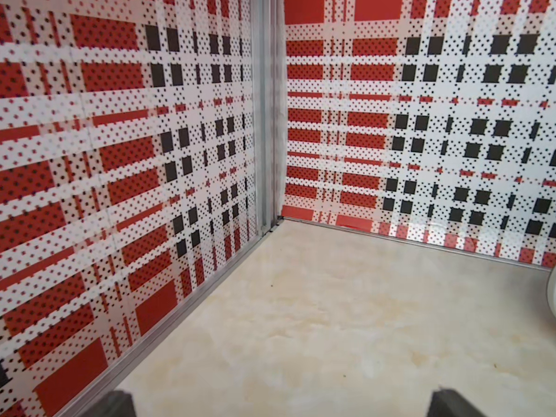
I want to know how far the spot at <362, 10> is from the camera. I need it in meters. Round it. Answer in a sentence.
The spot at <362, 10> is at a depth of 0.49 m.
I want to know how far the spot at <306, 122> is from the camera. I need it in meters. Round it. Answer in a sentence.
The spot at <306, 122> is at a depth of 0.60 m.
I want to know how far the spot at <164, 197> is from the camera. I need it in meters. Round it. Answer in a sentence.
The spot at <164, 197> is at a depth of 0.38 m.
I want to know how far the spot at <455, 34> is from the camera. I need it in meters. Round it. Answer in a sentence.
The spot at <455, 34> is at a depth of 0.46 m.
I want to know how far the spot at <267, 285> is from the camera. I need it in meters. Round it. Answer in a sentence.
The spot at <267, 285> is at a depth of 0.41 m.
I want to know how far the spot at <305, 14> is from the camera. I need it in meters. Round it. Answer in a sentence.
The spot at <305, 14> is at a depth of 0.52 m.
